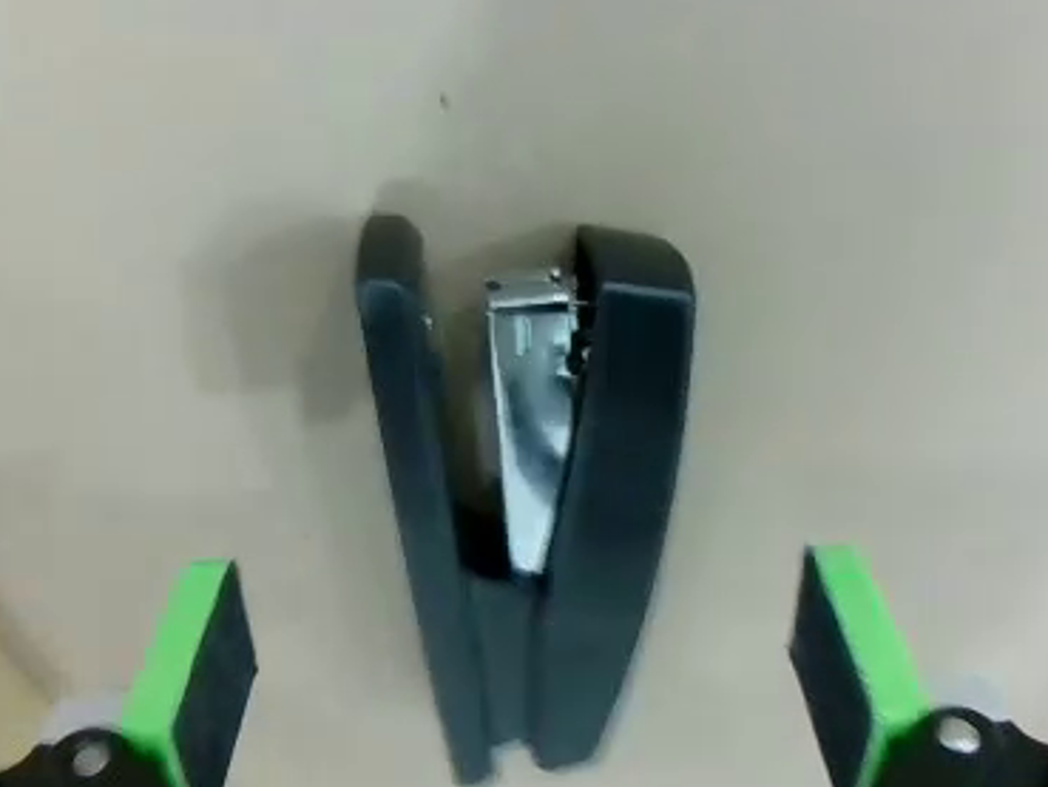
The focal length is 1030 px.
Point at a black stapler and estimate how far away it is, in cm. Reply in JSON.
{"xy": [529, 546], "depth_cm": 18.7}
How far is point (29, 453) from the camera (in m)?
0.205
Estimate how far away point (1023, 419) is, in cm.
20.7
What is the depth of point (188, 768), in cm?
10.1
